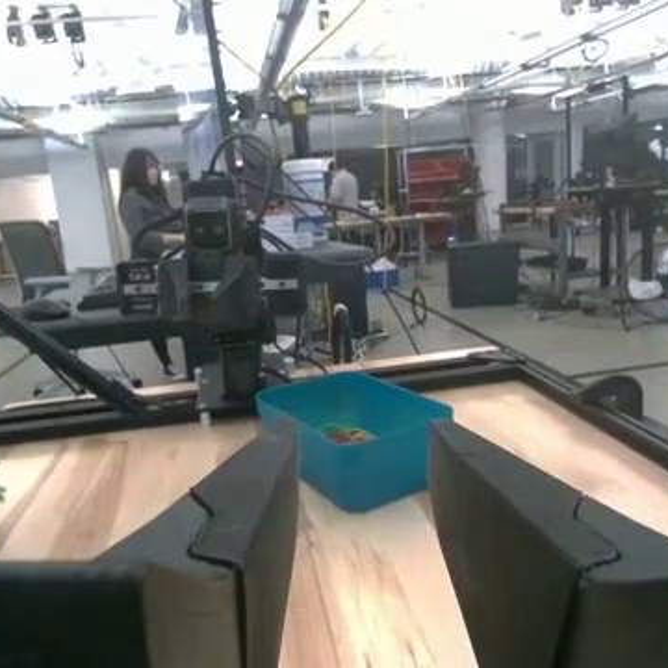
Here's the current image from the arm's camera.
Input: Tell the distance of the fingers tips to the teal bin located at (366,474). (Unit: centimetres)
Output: 41.5
